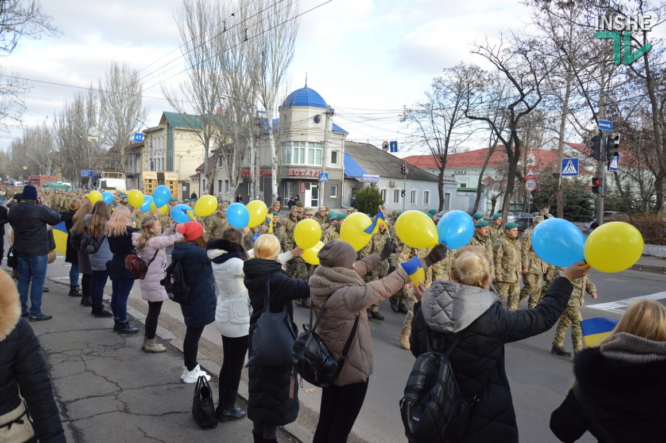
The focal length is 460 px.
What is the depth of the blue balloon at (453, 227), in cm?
346.1
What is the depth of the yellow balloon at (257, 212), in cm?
614.8
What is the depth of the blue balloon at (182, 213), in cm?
696.5
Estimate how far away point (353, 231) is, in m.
4.195
